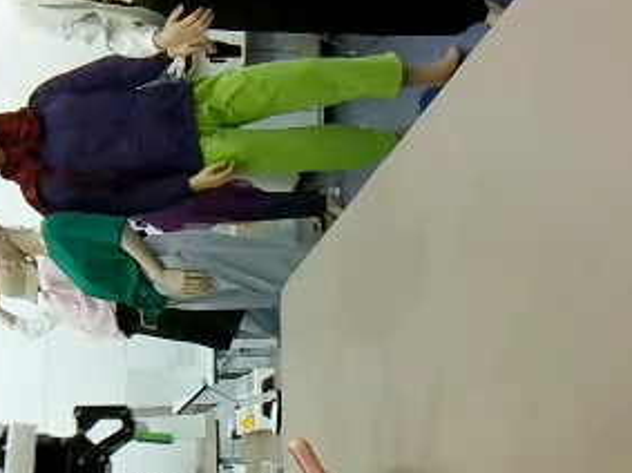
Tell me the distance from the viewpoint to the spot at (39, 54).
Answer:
5.13 meters.
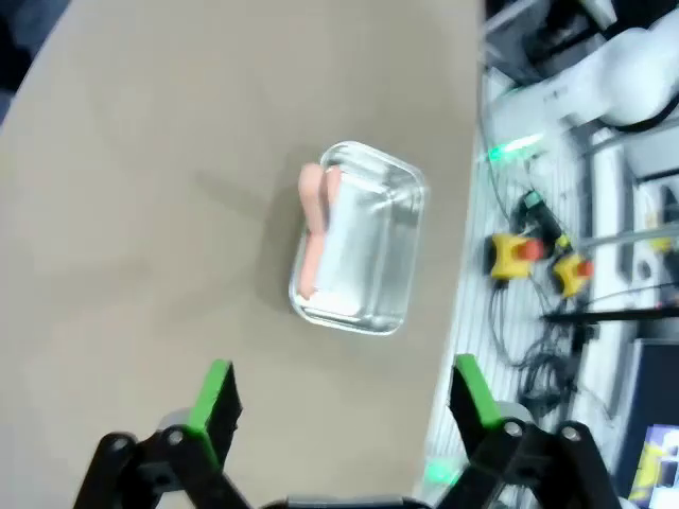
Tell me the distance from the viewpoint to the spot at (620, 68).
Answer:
0.46 meters.
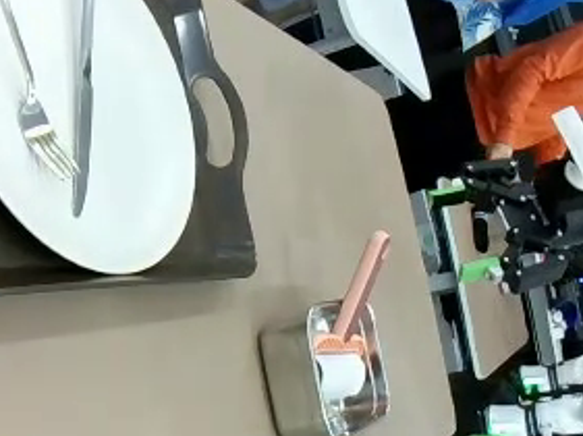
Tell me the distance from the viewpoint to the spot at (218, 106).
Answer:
0.72 meters.
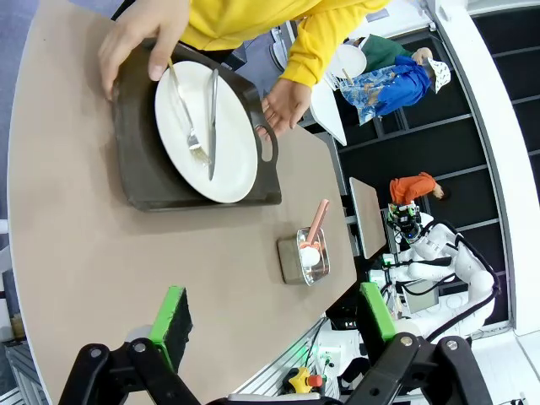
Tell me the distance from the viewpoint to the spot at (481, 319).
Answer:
0.80 meters.
